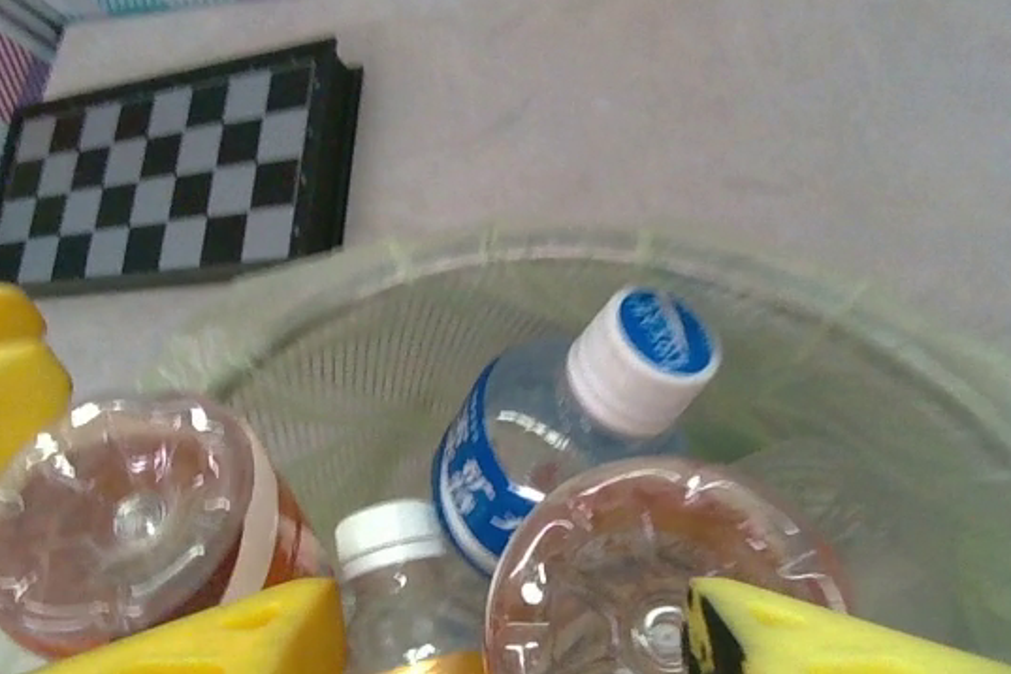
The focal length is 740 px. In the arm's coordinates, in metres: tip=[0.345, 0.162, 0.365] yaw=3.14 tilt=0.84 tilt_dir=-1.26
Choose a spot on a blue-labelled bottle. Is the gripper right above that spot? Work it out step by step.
Blue-labelled bottle: pixel (627, 373)
Spot straight below the gripper: (716, 595)
Gap right in the picture: about 0.007 m (as if seen from straight overhead; perspective puts the point's pixel left of the landing spot)
Gap up in the picture: about 0.048 m
Picture right, in the arm's axes = (cos(yaw), sin(yaw)) = (cos(3.14), sin(3.14)) = (-1.000, 0.002)
Picture up, in the arm's axes = (-sin(yaw), cos(yaw)) = (-0.002, -1.000)
Move = gap right * picture right + gap up * picture up = 0.007 * (-1.000, 0.002) + 0.048 * (-0.002, -1.000) = (-0.007, -0.048) m
New position = tip + move = (0.345, 0.162) + (-0.007, -0.048) = (0.338, 0.114) m
Distance to move = sqrt((-0.007)^2 + (-0.048)^2) = 0.049 m
Lined up (within 0.02 m)? 0.049 >= 0.02, so no
